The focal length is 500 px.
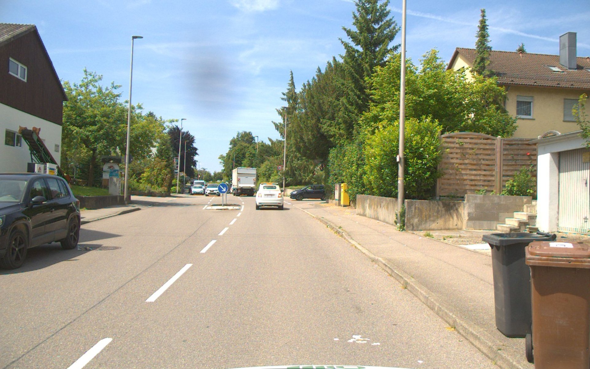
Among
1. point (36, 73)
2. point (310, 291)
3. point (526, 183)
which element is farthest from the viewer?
point (36, 73)

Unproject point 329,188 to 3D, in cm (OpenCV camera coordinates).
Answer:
(204, 50, 3429)

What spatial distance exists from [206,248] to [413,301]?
6.28 m

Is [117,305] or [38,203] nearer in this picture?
[117,305]

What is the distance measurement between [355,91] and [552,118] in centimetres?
1221

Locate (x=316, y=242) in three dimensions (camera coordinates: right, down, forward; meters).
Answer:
(0.43, 1.49, 12.77)

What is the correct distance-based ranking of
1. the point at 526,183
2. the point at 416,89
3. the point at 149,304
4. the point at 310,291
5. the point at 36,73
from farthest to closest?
the point at 36,73
the point at 416,89
the point at 526,183
the point at 310,291
the point at 149,304

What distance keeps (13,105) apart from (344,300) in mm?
22926

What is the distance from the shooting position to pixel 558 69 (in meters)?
32.8

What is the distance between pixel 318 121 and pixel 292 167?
26676 millimetres

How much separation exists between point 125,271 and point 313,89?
88.0 feet

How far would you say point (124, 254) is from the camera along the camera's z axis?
34.2ft

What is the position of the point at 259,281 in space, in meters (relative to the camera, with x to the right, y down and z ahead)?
(-0.63, 1.47, 7.69)

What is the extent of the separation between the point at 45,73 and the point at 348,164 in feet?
56.9

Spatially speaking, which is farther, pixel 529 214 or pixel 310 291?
pixel 529 214

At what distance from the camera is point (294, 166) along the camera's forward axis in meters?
61.7

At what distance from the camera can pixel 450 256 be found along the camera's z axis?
9500 mm

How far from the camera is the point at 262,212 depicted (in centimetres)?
2620

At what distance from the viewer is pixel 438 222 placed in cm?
1492

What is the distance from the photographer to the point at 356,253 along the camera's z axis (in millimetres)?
10732

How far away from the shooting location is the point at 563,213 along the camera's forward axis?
1347cm

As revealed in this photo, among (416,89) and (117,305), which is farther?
(416,89)

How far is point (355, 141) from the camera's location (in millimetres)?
29906
